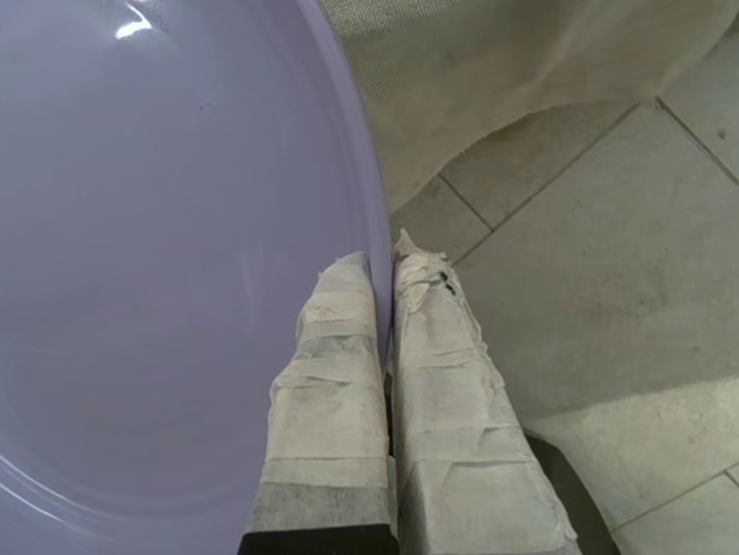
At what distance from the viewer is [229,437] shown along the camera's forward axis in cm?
18.1

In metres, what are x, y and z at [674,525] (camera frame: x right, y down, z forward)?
(0.312, 0.256, 0.681)

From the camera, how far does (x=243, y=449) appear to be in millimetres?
179

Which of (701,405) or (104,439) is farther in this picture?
(701,405)

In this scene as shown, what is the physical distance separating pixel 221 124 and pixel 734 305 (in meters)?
0.58

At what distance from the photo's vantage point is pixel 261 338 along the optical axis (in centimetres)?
17.0

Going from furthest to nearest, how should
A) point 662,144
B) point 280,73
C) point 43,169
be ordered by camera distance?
point 662,144, point 43,169, point 280,73

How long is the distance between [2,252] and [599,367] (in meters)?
0.58

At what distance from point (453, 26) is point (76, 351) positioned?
0.476 feet

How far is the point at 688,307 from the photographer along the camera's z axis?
2.023ft

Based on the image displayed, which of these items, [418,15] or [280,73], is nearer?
[280,73]

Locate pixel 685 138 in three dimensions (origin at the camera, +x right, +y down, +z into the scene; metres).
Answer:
(0.267, -0.118, 0.578)

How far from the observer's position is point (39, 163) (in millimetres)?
178

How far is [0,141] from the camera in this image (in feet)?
0.59

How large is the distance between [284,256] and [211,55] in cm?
5.0

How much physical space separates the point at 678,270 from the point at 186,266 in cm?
54.5

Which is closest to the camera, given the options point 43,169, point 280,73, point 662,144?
point 280,73

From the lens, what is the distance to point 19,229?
186mm

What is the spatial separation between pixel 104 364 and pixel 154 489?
1.58 inches

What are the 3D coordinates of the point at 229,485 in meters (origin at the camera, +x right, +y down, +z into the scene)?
(-0.040, 0.059, 0.181)

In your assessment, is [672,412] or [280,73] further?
[672,412]

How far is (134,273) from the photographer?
17.9 centimetres

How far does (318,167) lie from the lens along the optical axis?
0.485 feet
